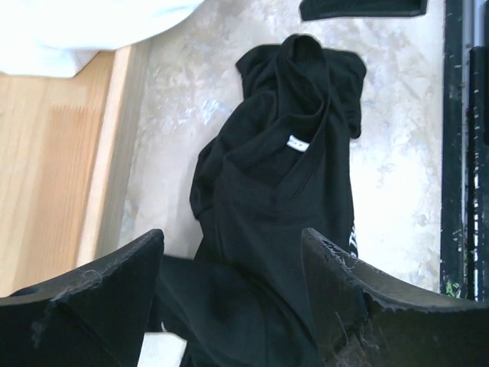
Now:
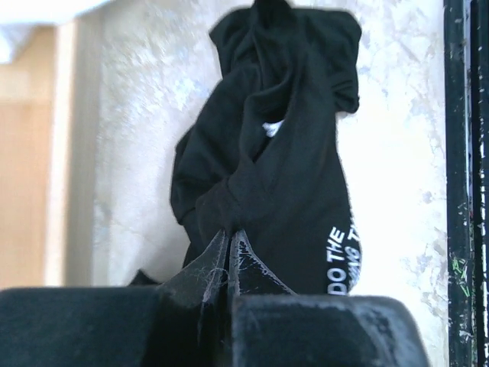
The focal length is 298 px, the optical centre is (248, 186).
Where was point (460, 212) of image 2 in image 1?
[455, 238]
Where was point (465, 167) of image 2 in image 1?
[461, 196]
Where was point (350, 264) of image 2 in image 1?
hidden
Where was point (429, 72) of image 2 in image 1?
[428, 108]
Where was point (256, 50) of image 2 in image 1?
[276, 79]
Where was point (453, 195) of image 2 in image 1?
[448, 221]
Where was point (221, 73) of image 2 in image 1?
[243, 96]
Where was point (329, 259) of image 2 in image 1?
hidden
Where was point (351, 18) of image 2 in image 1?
[357, 59]
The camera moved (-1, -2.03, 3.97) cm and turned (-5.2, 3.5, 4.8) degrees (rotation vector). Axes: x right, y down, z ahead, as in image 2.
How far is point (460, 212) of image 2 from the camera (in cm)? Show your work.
Same point in image 1: (455, 238)
Lens distortion: small
Without the rotation = (455, 238) rotated by (5.2, -3.5, -4.8) degrees = (430, 193)
Disparity in x = 430 - 460 = -30 px
Pixels from centre = 430 - 248 = 182 px
Depth = (focal length * move right - pixels from centre * move ahead) / disparity = (298 * (-1) - 182 * 3.97) / (-30) = (-298 - 722.54) / (-30) = -1020.54 / (-30) = 34.0 cm
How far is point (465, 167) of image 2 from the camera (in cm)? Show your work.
Same point in image 1: (461, 196)
Lens distortion: small
Without the rotation = (461, 196) rotated by (5.2, -3.5, -4.8) degrees = (434, 153)
Disparity in x = 434 - 465 = -31 px
Pixels from centre = 434 - 248 = 186 px
Depth = (focal length * move right - pixels from centre * move ahead) / disparity = (298 * (-1) - 186 * 3.97) / (-31) = (-298 - 738.42) / (-31) = -1036.42 / (-31) = 33.4 cm
